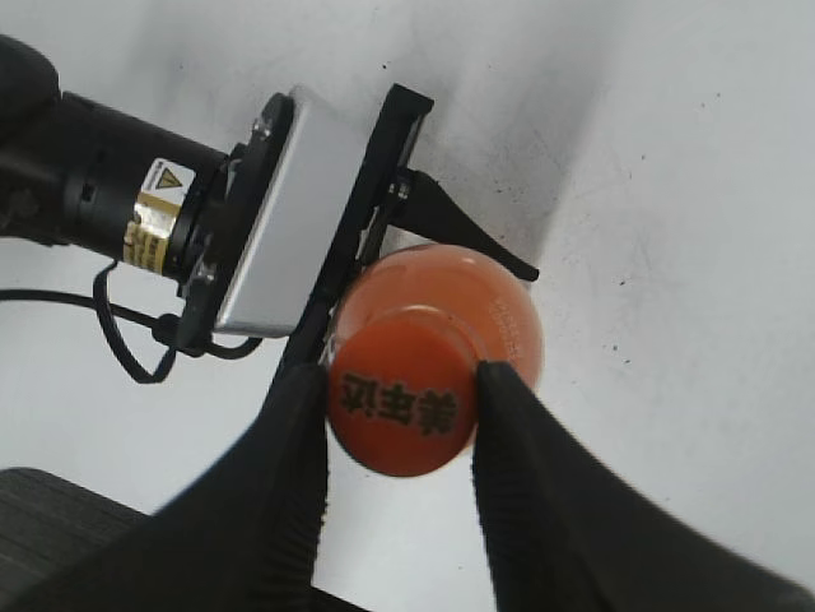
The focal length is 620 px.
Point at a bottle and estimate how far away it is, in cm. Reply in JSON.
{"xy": [431, 311], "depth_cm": 12.6}
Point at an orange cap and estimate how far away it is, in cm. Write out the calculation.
Pixel: (403, 375)
Edge pixels: (399, 476), (406, 309)
Size in pixels = √((406 − 399)² + (476 − 309)²) = 167 px
True size ≈ 3.1 cm
Distance from the camera = focal length × true size / size in pixels = 620 × 3.1 / 167 = 11.5 cm
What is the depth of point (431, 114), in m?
0.344
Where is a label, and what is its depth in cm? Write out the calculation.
Pixel: (168, 181)
Edge pixels: (138, 265), (174, 162)
Size in pixels = √((174 − 138)² + (265 − 162)²) = 109 px
True size ≈ 4.1 cm
Distance from the camera = focal length × true size / size in pixels = 620 × 4.1 / 109 = 23.3 cm
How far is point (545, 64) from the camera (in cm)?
33.4
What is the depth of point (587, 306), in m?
0.340
